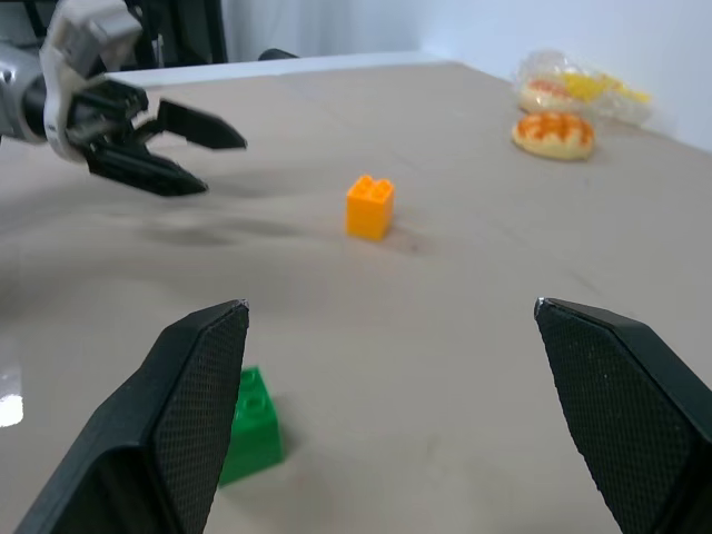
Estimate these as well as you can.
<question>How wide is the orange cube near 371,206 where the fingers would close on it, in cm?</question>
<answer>3.7</answer>
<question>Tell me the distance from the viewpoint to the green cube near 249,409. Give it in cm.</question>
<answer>17.9</answer>
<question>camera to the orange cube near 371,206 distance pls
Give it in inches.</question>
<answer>13.1</answer>
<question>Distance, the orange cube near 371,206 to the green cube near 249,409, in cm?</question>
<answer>19.4</answer>
